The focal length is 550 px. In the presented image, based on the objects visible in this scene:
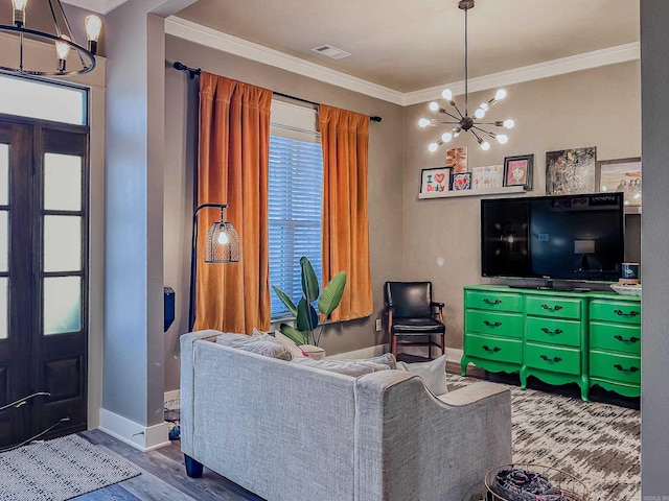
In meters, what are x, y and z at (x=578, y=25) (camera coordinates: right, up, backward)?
(1.81, 1.67, -4.08)

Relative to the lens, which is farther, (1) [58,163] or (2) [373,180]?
(2) [373,180]

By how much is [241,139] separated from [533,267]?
2790 mm

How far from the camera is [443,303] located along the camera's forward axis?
19.1 ft

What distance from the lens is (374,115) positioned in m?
5.77

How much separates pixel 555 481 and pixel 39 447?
9.82 feet

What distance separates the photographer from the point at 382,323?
595cm

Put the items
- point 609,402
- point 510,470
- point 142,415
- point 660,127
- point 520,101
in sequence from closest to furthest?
point 660,127
point 510,470
point 142,415
point 609,402
point 520,101

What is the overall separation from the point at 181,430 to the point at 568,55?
431 cm

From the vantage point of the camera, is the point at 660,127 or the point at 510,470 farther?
the point at 510,470

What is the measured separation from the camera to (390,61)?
4.94m

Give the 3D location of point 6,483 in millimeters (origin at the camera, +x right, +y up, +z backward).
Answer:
(-1694, -1208, -2838)

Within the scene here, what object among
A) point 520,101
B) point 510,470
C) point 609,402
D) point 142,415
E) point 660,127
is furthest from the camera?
point 520,101

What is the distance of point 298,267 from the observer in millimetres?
5074

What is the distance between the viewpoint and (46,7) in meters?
3.42

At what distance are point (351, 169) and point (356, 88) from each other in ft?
2.74

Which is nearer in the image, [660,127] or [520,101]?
[660,127]

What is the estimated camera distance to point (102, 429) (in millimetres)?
3676

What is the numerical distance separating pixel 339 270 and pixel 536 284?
187cm

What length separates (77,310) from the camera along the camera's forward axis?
12.0ft

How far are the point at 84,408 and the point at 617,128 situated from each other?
4.66 meters

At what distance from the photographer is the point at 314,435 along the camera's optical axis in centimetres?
223

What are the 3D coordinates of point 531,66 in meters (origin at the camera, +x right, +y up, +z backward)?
(1.81, 1.69, -5.04)
